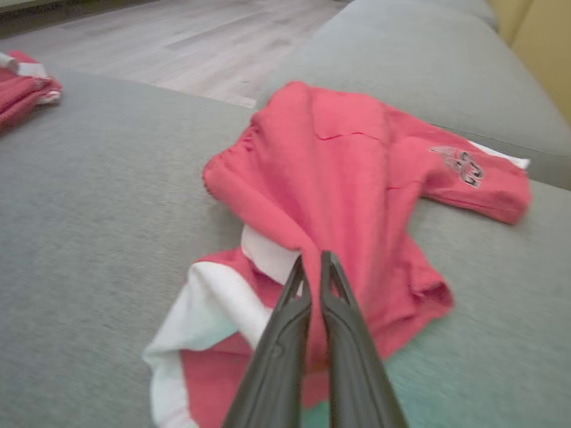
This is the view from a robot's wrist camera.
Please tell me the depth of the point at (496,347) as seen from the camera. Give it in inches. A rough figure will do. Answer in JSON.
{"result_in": 5}

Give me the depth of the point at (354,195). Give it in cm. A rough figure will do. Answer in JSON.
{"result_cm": 15}

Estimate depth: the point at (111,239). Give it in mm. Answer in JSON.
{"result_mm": 182}

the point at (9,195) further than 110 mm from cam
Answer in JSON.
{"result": true}

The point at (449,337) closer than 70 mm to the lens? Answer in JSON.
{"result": false}

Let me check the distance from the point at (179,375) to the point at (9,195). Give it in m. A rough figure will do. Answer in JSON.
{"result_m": 0.18}

